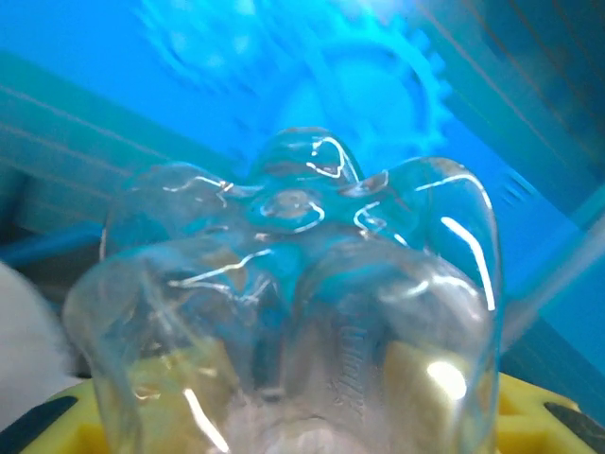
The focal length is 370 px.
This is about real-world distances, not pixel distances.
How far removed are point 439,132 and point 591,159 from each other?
0.333 meters

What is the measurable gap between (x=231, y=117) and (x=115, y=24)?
0.132 metres

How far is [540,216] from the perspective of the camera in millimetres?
671

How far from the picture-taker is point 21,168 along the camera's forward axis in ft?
1.184

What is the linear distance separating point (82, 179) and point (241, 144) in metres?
0.172

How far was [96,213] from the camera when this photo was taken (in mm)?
411

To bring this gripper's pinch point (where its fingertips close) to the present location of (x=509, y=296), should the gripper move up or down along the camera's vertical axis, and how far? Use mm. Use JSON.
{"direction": "down", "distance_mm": 120}

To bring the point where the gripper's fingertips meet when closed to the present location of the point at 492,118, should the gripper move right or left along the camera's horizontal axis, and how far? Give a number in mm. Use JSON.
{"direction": "right", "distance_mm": 265}

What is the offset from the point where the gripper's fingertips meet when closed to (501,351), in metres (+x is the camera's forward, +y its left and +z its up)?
(0.727, -0.446, -0.246)

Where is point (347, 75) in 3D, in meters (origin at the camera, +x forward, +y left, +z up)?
(0.412, -0.051, 0.170)

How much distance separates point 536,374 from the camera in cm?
75.3

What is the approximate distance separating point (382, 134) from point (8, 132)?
40.1 cm

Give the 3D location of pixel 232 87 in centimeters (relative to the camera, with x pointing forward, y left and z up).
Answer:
(38.2, 7.3, 14.5)

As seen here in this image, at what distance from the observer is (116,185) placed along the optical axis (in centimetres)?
40.0

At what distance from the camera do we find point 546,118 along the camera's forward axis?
54.1cm

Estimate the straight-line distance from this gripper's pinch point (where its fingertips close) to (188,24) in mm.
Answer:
347

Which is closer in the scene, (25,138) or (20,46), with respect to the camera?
(20,46)

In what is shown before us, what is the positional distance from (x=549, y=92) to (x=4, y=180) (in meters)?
0.679

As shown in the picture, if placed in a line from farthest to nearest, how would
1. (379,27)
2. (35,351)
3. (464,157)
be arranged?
(464,157) > (379,27) > (35,351)

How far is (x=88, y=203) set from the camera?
402 mm

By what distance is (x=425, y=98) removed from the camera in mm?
460

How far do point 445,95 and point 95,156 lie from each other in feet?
1.366

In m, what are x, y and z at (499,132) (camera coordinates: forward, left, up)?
(0.529, -0.286, 0.136)

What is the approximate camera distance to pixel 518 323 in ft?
2.651

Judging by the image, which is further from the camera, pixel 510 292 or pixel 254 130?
pixel 510 292

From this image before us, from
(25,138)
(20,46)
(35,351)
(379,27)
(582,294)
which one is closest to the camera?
(35,351)

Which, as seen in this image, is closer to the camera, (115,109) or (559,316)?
(115,109)
